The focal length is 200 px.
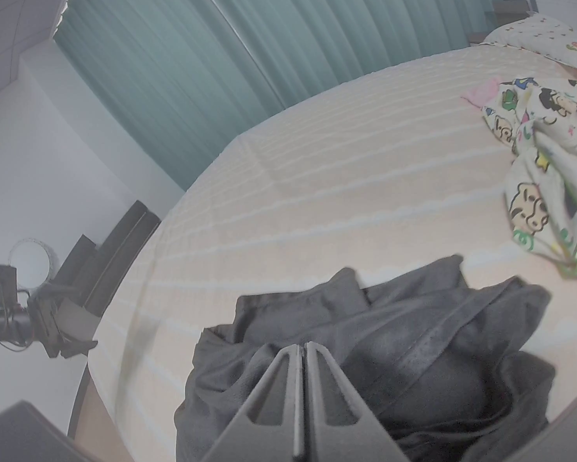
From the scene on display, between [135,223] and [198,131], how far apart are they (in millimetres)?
1129

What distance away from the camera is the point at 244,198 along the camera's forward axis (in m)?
0.457

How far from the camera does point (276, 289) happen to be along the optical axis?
0.232 m

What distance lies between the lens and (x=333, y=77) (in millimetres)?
1140

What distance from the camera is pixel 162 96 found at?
1.430 m

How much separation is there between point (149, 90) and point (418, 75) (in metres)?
2.027

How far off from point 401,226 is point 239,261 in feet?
0.761

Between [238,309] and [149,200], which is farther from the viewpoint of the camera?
[149,200]

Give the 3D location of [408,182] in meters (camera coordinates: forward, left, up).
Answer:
(0.230, -0.152, 0.063)

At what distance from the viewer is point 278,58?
1119 millimetres

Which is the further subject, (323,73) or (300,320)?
(323,73)

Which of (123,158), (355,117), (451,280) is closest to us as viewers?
(451,280)

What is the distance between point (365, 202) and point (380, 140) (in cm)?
16.6

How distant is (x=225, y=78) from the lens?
50.14 inches

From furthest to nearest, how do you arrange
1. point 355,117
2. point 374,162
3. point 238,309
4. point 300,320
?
1. point 355,117
2. point 374,162
3. point 238,309
4. point 300,320

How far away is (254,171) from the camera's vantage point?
21.57 inches

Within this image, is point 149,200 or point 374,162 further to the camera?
point 149,200

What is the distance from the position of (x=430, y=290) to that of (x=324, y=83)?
1.488m

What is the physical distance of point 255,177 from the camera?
0.514 meters

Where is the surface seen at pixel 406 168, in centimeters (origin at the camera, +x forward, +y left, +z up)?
(24.9, -16.2, 8.7)

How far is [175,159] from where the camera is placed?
195.8 centimetres

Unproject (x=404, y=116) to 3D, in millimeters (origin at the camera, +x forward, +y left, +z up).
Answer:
(347, -233, 236)

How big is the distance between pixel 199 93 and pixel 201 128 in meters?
0.318
